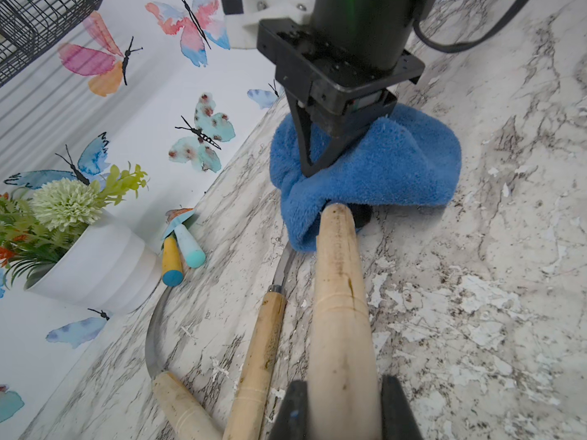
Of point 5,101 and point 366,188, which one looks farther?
point 5,101

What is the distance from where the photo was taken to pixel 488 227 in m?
0.18

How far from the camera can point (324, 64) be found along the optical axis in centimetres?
14.1

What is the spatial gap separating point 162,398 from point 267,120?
1.565 ft

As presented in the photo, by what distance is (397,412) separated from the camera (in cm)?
7.2

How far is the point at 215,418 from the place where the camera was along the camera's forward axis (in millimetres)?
237

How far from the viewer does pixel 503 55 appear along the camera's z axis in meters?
0.27

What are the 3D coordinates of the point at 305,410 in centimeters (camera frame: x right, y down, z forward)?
(0.4, 5.0, 7.6)

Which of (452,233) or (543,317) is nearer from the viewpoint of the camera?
(543,317)

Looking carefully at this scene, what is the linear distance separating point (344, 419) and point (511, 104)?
0.914 feet

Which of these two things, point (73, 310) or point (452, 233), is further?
point (73, 310)

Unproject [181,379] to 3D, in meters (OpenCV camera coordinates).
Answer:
(-0.111, 0.152, 0.293)

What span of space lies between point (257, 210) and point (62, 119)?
336mm

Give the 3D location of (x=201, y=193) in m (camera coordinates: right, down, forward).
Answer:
(-0.181, -0.049, 0.604)

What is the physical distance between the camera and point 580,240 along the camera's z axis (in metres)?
0.14

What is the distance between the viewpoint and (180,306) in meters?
0.38

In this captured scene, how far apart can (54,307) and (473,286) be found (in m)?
0.59

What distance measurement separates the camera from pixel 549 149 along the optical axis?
0.18 metres

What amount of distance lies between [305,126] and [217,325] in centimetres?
21.7

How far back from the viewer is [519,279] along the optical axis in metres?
0.15

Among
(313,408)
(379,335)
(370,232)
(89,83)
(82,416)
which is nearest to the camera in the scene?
(313,408)

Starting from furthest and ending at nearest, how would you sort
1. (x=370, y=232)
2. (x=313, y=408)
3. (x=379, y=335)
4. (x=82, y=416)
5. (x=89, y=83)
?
1. (x=89, y=83)
2. (x=82, y=416)
3. (x=370, y=232)
4. (x=379, y=335)
5. (x=313, y=408)

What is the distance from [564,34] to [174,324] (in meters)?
0.50
